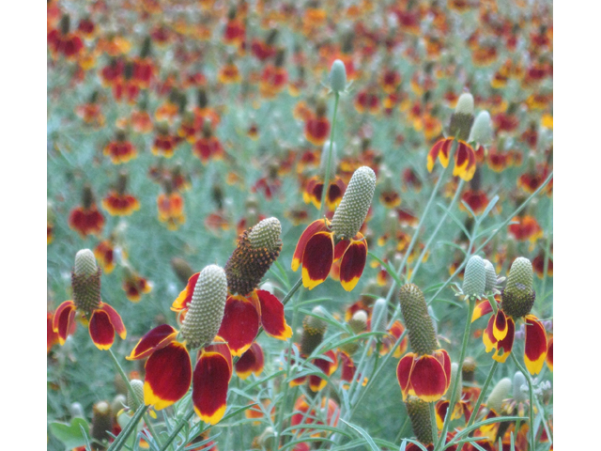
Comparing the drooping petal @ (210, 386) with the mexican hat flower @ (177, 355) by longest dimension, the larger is the mexican hat flower.
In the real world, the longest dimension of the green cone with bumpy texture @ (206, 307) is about 25 mm.
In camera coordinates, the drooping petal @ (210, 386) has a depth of 292 mm.
